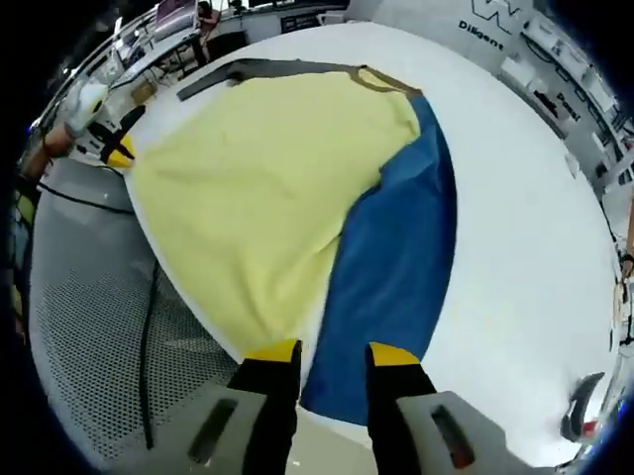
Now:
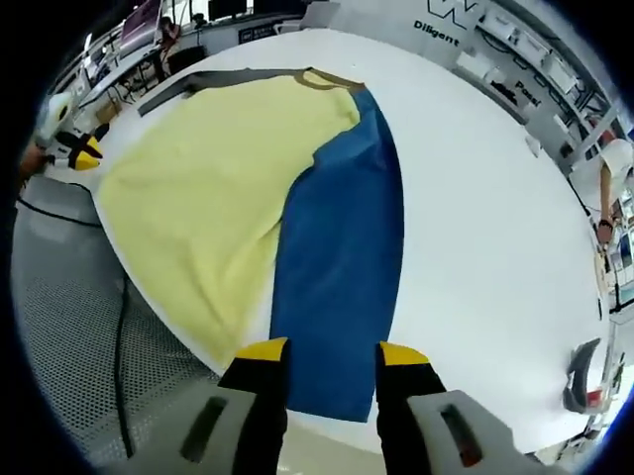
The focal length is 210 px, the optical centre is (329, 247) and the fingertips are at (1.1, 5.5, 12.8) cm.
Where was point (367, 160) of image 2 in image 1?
[426, 180]
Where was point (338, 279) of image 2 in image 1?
[388, 297]
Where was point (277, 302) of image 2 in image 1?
[328, 316]
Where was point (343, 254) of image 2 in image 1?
[396, 273]
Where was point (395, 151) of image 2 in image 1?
[452, 170]
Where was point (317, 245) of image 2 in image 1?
[373, 264]
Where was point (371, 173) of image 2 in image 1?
[429, 193]
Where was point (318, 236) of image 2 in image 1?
[375, 254]
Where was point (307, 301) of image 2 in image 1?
[357, 316]
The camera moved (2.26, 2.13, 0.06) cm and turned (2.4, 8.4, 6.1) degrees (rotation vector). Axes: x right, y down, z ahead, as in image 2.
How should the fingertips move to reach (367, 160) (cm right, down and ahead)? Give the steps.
In image 1: (426, 180)
Lens distortion: too large to triangulate
Depth by eye ≈ 20.5 cm
Right of the camera ≈ 4.0 cm
Down from the camera ≈ -9.2 cm
From the fingertips = (right, down, depth) - fingertips = (4.0, -9.2, 20.5) - (1.1, 5.5, 12.8) = (2.9, -14.7, 7.7) cm
Is that point where the fingertips would close? no
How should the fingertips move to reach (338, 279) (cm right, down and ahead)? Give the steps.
In image 1: (388, 297)
Lens distortion: too large to triangulate
Depth by eye ≈ 16.9 cm
Right of the camera = (x - centre x) · depth / focal length = (338 - 329) · 16.9 / 210 = 0.7 cm
Down from the camera = (y - centre y) · depth / focal length = (279 - 247) · 16.9 / 210 = 2.6 cm
From the fingertips = (right, down, depth) - fingertips = (0.7, 2.6, 16.9) - (1.1, 5.5, 12.8) = (-0.4, -2.9, 4.1) cm
Is that point where the fingertips would close? no
